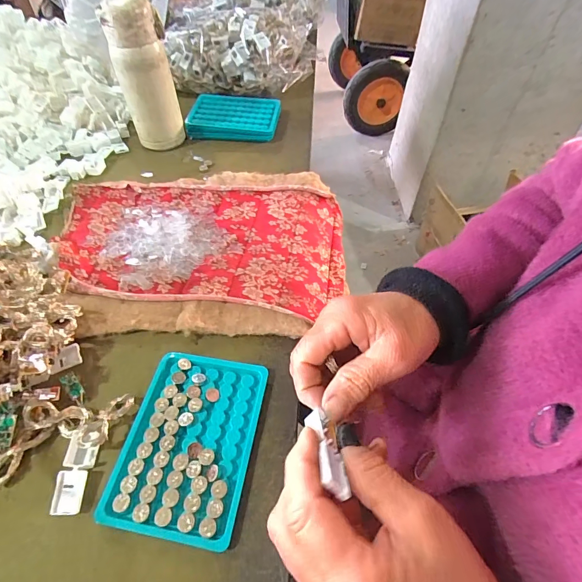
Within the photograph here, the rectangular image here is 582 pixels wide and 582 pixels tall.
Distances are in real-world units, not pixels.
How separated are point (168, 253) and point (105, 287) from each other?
7.1 cm

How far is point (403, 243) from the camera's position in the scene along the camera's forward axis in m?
1.374

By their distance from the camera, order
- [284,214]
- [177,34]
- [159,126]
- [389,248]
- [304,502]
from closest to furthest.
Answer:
[304,502]
[284,214]
[159,126]
[177,34]
[389,248]

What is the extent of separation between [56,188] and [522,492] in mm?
568

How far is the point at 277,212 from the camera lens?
43.3 centimetres

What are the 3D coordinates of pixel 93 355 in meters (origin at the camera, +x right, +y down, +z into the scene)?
(-0.179, 0.058, 0.329)

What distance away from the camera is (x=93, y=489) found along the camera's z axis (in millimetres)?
265

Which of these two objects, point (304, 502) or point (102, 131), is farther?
point (102, 131)

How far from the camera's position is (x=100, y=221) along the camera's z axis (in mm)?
425

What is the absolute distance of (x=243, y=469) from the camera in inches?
10.71

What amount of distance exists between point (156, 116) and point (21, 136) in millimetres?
203

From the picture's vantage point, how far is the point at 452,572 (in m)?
0.177

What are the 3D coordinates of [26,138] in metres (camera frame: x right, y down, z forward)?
(-0.374, -0.215, 0.507)

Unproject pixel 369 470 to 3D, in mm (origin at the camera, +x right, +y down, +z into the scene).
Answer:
(44, 100, 207)

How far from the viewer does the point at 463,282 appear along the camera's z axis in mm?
275

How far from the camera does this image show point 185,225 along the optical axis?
1.363 feet

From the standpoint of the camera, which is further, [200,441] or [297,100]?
[297,100]

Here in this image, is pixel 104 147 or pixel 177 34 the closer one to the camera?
pixel 104 147

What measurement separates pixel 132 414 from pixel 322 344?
170 millimetres

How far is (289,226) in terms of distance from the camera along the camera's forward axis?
42.0cm

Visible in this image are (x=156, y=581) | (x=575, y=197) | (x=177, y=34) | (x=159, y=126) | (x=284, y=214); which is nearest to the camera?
(x=156, y=581)

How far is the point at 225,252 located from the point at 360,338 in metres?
0.200

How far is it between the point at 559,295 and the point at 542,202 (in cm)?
12.7
